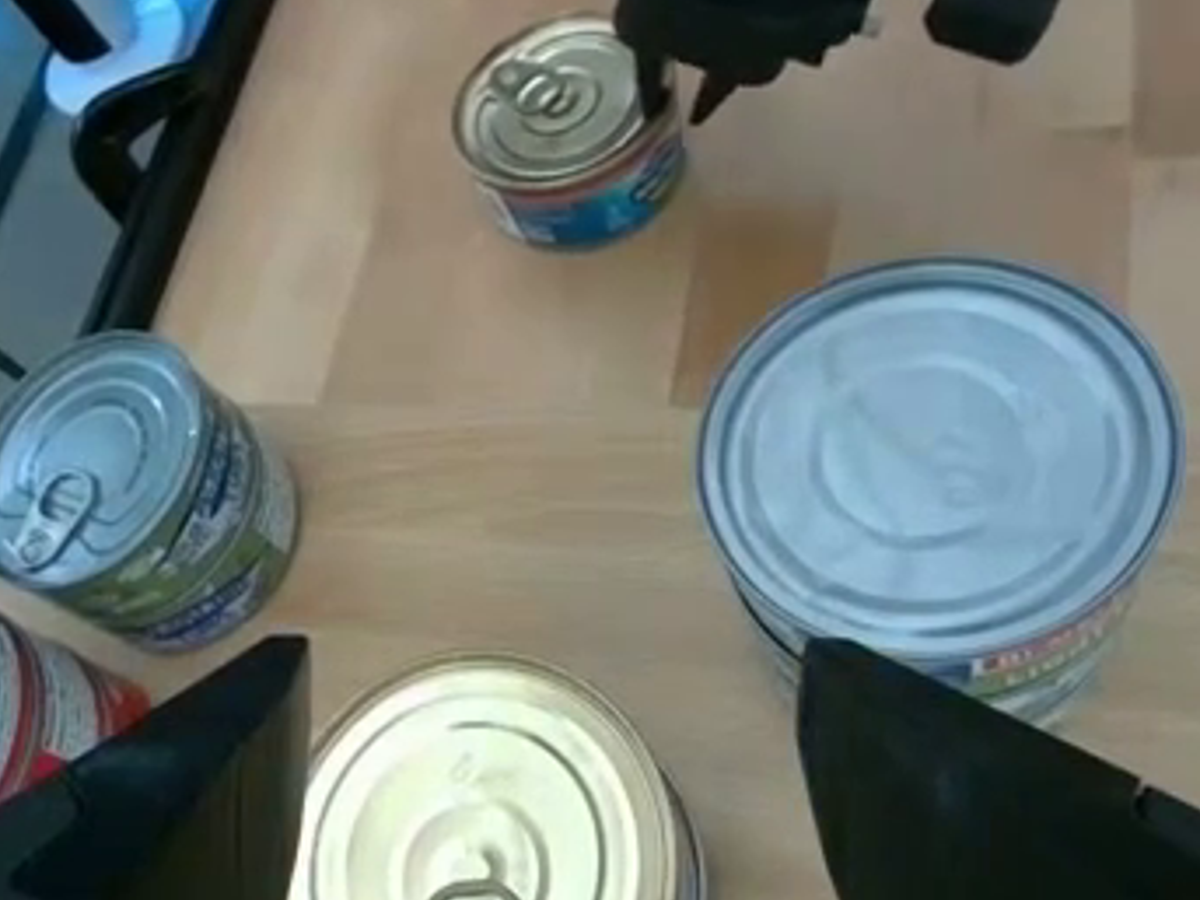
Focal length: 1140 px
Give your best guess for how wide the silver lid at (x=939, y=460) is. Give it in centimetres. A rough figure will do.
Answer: ~9 centimetres
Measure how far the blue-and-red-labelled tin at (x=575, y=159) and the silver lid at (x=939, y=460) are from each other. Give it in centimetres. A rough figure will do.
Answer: ~22 centimetres
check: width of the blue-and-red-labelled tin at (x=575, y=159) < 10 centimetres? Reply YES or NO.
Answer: YES
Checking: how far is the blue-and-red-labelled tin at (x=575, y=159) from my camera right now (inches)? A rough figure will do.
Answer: ~16 inches
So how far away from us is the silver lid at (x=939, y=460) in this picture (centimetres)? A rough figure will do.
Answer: ~22 centimetres
